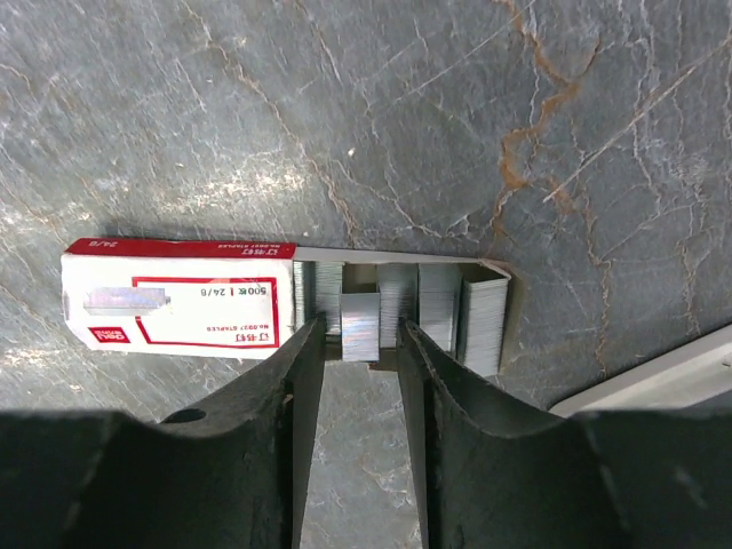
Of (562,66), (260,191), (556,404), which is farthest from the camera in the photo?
(556,404)

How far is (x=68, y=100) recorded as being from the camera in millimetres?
125

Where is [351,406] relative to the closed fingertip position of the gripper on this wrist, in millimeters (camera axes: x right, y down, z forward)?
(-3, 33, 24)

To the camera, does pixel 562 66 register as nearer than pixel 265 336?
Yes

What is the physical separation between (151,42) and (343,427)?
145 millimetres

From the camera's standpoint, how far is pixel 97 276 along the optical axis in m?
0.13

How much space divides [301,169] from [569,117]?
0.244 feet

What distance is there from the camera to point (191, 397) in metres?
0.18

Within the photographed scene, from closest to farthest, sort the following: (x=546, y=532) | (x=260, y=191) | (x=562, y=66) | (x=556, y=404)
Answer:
(x=546, y=532)
(x=562, y=66)
(x=260, y=191)
(x=556, y=404)

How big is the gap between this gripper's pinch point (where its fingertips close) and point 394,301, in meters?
0.01

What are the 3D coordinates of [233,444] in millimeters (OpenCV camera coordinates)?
(-19, 24, 64)

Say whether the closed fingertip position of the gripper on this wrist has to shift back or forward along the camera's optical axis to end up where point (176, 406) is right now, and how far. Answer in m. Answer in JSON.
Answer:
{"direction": "forward", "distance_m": 0.031}

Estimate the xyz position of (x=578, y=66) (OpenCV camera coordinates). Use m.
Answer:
(0.054, -0.052, 0.112)

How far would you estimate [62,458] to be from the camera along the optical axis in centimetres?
3.3

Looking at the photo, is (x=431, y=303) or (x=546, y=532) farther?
(x=431, y=303)

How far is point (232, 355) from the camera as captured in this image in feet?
0.49

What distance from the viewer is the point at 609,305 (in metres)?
0.14

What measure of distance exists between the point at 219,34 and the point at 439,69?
5.7cm

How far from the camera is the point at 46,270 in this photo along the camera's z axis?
6.03 inches

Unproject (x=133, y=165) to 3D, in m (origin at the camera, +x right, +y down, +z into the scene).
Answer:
(-0.069, -0.033, 0.133)

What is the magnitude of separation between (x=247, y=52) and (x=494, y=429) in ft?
0.35

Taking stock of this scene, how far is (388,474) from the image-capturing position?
0.628 ft

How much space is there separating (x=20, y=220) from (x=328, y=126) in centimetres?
10.7

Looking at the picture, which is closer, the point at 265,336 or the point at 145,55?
the point at 145,55

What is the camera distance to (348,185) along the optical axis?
0.429 ft

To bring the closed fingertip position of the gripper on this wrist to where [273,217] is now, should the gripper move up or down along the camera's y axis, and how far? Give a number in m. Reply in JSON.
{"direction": "up", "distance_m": 0.036}
